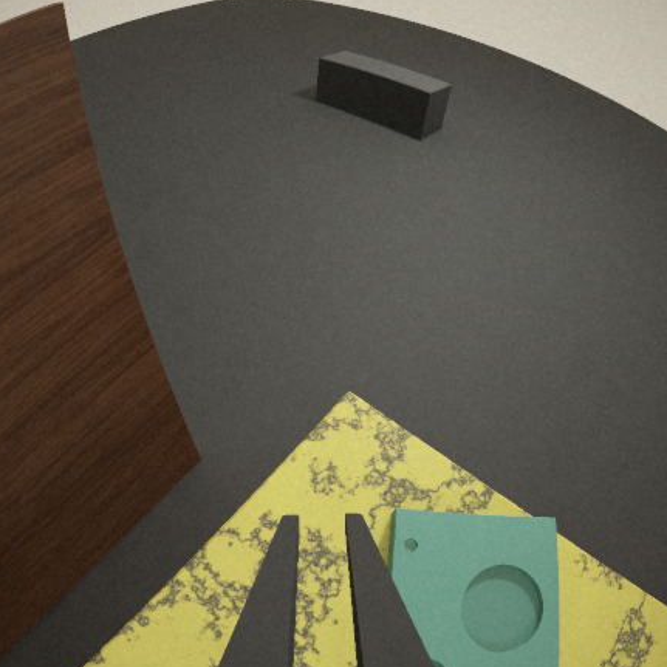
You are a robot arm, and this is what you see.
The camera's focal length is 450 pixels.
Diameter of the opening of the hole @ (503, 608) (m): 0.051 m
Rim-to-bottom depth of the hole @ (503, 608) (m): 0.005 m
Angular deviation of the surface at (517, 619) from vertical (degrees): 90°
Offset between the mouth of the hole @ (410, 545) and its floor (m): 0.003 m
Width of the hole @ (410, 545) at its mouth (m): 0.008 m
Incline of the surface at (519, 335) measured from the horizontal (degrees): 0°
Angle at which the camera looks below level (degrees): 51°
